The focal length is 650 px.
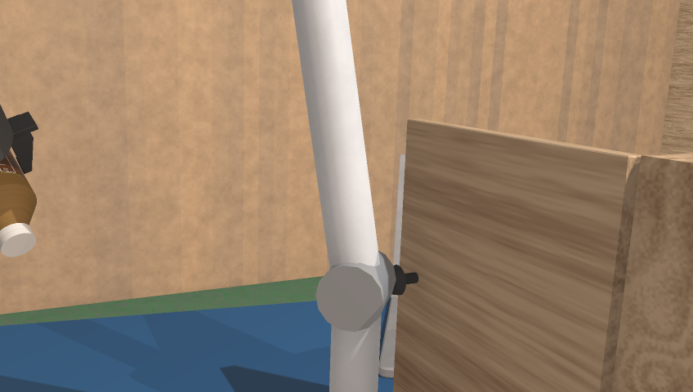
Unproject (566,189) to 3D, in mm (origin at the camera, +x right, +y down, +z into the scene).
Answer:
(144, -4, 423)

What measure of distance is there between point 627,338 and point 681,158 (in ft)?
0.38

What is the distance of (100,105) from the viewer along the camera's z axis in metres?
2.52

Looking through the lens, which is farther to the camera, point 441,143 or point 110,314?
point 110,314

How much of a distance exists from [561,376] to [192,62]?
2427 mm

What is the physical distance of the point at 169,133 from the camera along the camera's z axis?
2654 millimetres

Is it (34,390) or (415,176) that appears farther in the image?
(34,390)

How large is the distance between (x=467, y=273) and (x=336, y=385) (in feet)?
0.47

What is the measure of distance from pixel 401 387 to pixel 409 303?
89 mm

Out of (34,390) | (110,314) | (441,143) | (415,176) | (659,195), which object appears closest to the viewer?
(659,195)

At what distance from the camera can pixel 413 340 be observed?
605mm

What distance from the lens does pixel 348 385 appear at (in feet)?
1.73

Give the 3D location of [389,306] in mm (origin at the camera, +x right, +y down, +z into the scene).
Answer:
(61, 157, 915)

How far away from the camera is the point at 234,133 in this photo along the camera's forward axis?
9.100ft

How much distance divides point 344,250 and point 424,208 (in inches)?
4.11

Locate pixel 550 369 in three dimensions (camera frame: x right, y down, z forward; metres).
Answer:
(0.141, 0.120, 0.446)

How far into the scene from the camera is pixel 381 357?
0.73m

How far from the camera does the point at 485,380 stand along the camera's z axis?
51.2 centimetres

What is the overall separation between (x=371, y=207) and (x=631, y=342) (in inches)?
8.33

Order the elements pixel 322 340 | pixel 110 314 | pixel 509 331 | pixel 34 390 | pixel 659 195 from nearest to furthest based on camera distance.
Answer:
pixel 659 195 → pixel 509 331 → pixel 34 390 → pixel 322 340 → pixel 110 314

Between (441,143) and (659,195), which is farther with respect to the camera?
(441,143)

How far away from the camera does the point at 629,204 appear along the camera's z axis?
0.39m

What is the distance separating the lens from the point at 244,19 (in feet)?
8.85
